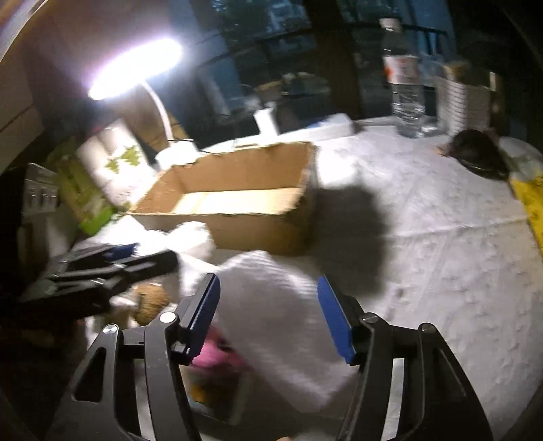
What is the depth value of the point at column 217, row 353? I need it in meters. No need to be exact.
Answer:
0.11
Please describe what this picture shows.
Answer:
The picture shows a cluttered white table by a window, with an open cardboard box, a lit lamp, a clear plastic bottle and crumpled white material near the black fingers of a gripper.
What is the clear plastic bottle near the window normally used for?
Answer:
It is normally used for holding water or another drink.
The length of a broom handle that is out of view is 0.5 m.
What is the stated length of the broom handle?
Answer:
The stated length of the broom handle is 0.5 m.
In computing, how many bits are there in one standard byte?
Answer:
Eight bits
